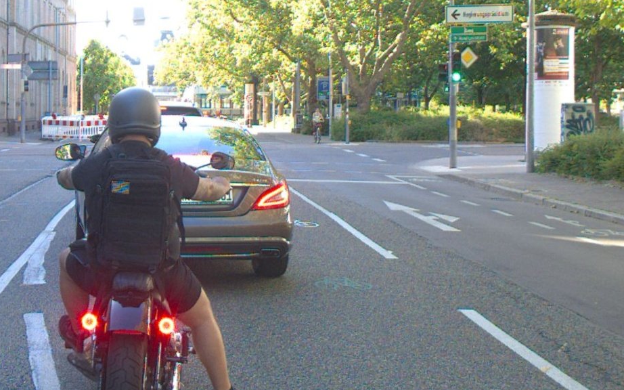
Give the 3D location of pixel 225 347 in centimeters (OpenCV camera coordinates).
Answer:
(-43, 71, 544)

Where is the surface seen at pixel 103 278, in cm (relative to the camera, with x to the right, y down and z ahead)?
(-95, 36, 495)

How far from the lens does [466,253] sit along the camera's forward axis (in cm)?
1231

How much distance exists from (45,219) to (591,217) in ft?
28.1

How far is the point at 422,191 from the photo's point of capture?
74.1ft

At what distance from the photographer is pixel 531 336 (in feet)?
26.3

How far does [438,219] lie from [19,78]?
4920 cm

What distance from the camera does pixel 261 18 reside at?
7004 cm

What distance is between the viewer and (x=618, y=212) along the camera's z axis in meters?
17.8

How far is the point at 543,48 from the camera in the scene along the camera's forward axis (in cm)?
3295

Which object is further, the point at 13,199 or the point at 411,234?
the point at 13,199

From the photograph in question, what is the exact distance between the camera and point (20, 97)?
6167 centimetres

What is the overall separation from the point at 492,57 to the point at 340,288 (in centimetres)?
5383

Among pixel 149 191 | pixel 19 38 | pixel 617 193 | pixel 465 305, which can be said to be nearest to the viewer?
pixel 149 191

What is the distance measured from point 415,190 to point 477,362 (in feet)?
51.2

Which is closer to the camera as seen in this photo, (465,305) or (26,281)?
(465,305)

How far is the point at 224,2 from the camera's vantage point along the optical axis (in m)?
75.8

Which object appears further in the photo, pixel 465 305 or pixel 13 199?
pixel 13 199

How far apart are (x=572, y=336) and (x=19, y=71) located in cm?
5711

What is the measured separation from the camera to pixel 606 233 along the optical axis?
49.9 feet

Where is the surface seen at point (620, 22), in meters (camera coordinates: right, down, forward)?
(7.41, -3.98, 27.14)

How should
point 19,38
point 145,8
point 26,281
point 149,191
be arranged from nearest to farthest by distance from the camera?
point 149,191, point 26,281, point 145,8, point 19,38

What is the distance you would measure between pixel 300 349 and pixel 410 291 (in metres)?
2.57
